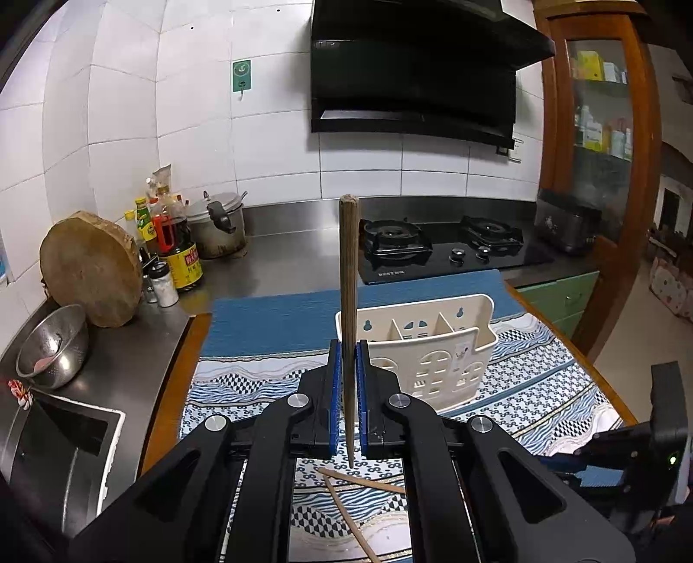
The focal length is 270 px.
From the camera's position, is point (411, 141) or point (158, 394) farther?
point (411, 141)

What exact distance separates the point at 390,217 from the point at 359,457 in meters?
0.933

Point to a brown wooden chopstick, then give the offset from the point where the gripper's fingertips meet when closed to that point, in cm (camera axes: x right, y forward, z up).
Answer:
(348, 277), offset (0.0, -3.1, 3.6)

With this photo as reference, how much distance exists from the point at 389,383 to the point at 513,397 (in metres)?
0.358

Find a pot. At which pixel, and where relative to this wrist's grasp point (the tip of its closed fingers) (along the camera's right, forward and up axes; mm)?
(216, 225), offset (-388, 568, 193)

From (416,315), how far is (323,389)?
0.790 ft

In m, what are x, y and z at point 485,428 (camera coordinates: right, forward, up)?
(0.039, 0.060, -0.042)

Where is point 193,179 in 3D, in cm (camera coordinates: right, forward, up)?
(-60.6, 85.6, 39.3)

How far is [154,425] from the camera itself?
0.935 feet

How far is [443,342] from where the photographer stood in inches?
9.96

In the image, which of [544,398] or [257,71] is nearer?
[544,398]

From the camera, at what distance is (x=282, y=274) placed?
2.363 ft

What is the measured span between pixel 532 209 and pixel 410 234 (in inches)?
34.95

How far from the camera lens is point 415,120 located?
859 millimetres

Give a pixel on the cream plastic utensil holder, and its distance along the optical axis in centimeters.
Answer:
(433, 346), 25.3 centimeters

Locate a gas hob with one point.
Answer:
(446, 247)

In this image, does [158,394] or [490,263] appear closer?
[158,394]

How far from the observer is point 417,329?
1.051ft

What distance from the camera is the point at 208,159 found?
0.836 meters

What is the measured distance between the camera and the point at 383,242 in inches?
32.38

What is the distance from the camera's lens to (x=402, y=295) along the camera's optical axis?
0.552 metres
